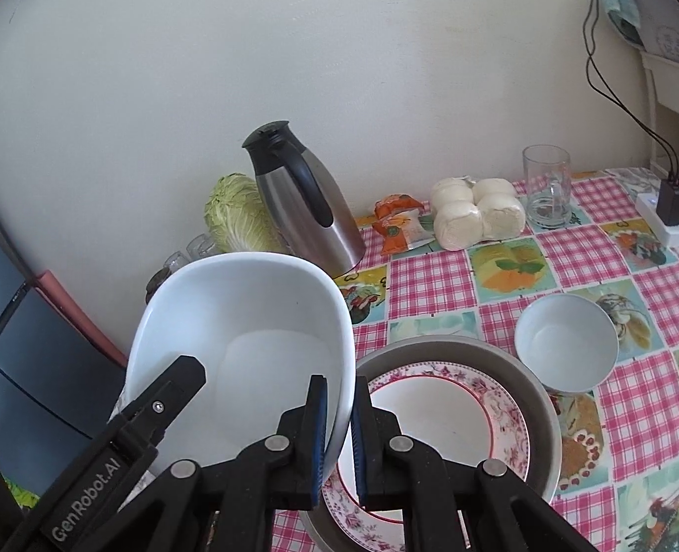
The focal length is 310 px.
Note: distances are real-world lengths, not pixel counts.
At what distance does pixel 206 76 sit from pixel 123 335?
130.2 centimetres

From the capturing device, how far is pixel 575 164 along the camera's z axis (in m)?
0.49

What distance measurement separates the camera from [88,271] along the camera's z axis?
0.95 meters

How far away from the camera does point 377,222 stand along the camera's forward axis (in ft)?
1.78

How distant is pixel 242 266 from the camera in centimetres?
14.1

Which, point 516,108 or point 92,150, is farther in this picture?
point 92,150

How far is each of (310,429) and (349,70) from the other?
58.6cm

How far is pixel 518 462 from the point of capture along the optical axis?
0.17m

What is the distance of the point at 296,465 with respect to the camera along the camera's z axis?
0.07 metres

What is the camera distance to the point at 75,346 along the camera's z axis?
1.00m

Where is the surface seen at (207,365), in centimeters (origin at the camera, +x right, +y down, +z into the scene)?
(-7.6, 5.0, 15.9)

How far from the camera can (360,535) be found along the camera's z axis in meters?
0.17

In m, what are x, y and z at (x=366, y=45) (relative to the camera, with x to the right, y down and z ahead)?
(0.050, -0.423, 0.439)

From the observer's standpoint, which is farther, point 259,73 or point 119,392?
point 119,392

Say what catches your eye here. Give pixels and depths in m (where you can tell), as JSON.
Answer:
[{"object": "metal pan", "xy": [543, 415], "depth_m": 0.187}, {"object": "orange packet", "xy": [397, 224], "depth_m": 0.493}, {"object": "bag", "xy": [477, 212], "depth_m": 0.406}, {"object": "glass mug", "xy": [547, 187]}, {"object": "table", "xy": [650, 400]}]

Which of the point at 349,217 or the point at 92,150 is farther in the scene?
the point at 92,150

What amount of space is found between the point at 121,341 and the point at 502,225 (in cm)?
168.0

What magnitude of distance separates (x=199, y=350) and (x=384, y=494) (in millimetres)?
134
